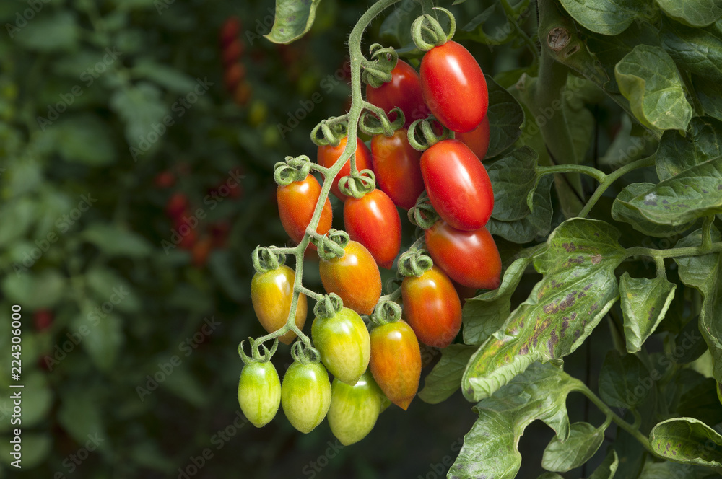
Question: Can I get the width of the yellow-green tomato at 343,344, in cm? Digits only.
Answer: 2.3

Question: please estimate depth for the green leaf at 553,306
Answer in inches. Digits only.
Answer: 17.5

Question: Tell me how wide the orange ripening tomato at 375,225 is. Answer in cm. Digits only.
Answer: 2.5

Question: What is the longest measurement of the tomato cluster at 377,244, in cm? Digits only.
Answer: 19.0

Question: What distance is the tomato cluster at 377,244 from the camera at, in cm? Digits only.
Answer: 47.3

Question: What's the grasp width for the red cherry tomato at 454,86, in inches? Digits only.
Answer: 1.1

